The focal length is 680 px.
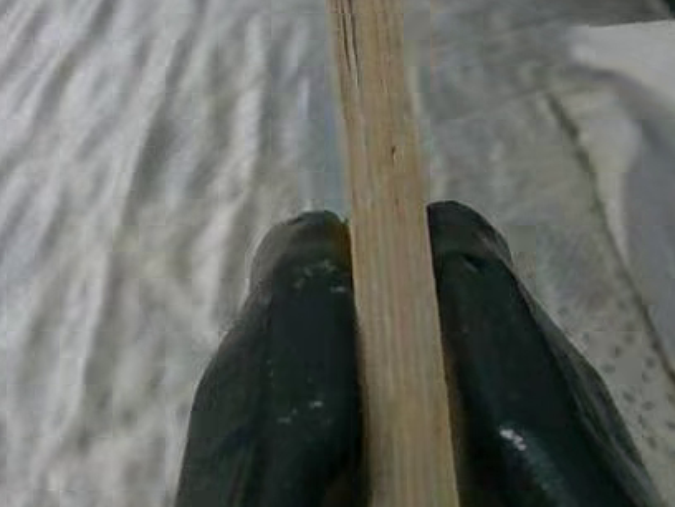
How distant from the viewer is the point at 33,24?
50.2 centimetres

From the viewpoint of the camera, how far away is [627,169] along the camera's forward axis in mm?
507

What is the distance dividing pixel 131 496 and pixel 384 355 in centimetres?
26.5

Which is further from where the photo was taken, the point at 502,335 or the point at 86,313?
the point at 86,313

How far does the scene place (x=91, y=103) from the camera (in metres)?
0.46

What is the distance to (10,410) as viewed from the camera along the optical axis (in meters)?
0.30

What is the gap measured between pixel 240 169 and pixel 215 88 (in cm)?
9.2

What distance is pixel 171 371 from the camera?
0.34 metres

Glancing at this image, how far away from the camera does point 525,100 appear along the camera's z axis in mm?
644

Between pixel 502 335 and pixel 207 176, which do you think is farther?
pixel 207 176

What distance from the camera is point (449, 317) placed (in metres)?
0.07

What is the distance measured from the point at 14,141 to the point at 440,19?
0.47m

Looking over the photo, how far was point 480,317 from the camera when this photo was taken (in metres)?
0.07

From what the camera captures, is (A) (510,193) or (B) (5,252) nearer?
(B) (5,252)

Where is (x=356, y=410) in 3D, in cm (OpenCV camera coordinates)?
(0.2, 1.4, 6.2)

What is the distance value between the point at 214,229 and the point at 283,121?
13.2 centimetres

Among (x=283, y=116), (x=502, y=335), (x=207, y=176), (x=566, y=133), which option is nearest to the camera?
(x=502, y=335)

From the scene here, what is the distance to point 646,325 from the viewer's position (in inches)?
18.66

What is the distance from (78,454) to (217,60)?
342mm

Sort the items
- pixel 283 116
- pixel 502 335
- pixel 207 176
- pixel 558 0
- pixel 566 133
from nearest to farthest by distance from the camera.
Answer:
pixel 502 335, pixel 207 176, pixel 283 116, pixel 566 133, pixel 558 0

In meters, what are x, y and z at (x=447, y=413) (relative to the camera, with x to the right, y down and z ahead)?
(0.010, 0.015, 0.064)

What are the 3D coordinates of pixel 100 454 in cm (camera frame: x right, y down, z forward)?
(-10.5, 8.8, 30.3)

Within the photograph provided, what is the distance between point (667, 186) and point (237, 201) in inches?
11.47
